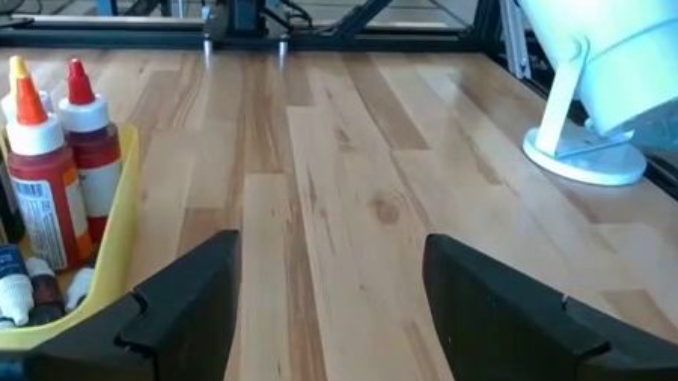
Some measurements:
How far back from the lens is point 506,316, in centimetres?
7.8 centimetres.
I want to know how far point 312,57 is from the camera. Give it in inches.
27.2 inches.
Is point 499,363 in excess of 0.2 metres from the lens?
No.
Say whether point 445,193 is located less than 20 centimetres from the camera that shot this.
No.
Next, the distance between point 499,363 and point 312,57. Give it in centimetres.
65.2 centimetres.
